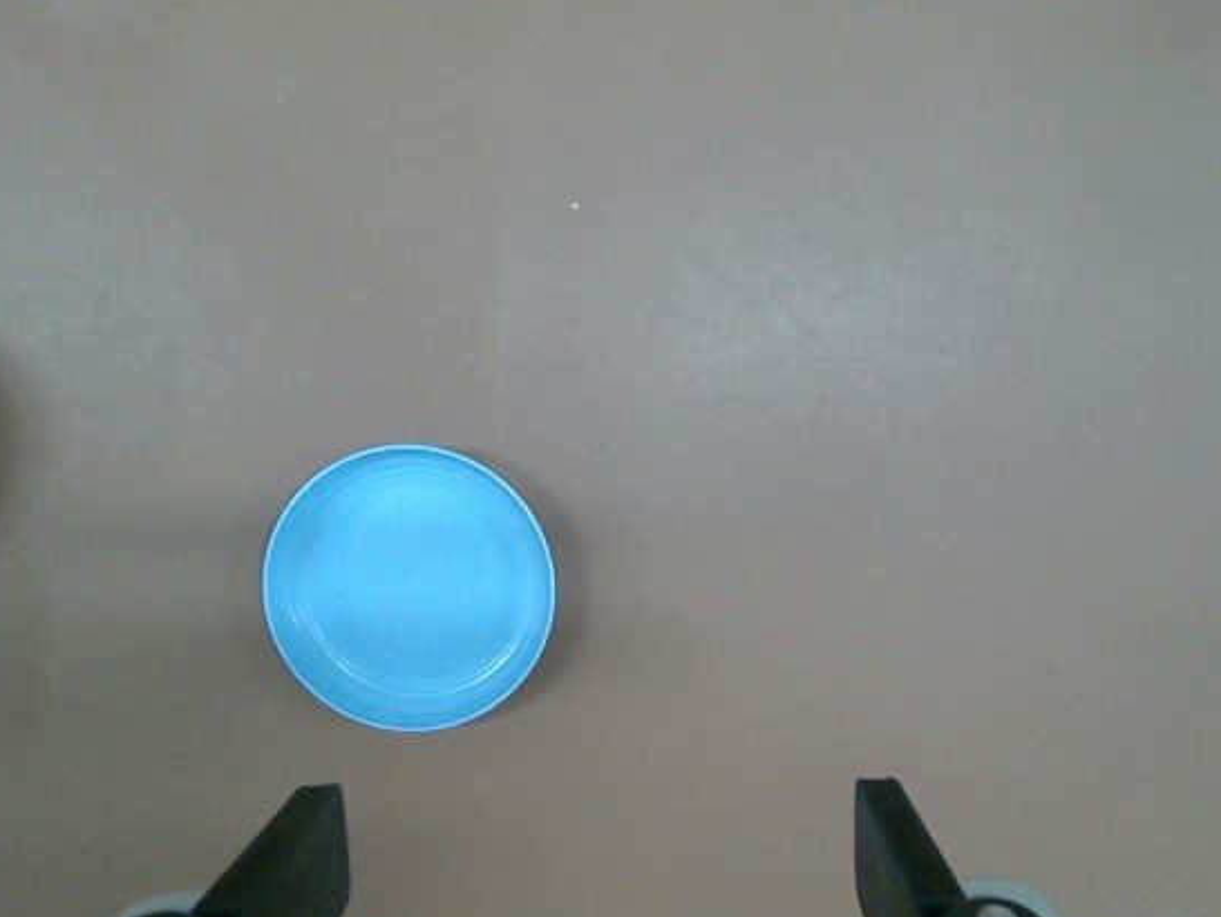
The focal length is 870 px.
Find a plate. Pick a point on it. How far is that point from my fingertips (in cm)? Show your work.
Where the fingertips would meet: at (601, 797), depth ≈ 16.4 cm
Plate: at (408, 558), depth ≈ 59.5 cm
Forward = object depth − fingertip depth = 59.5 − 16.4 = 43.1 cm
Right of the fingertips ≈ -16.1 cm
Down from the fingertips ≈ -0.8 cm
Distance = √(forward² + right² + down²) = √(43.1² + (-16.1)² + (-0.8)²) = 46.0 cm
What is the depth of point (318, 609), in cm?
59.5
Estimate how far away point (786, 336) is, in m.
0.594
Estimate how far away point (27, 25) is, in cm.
56.4
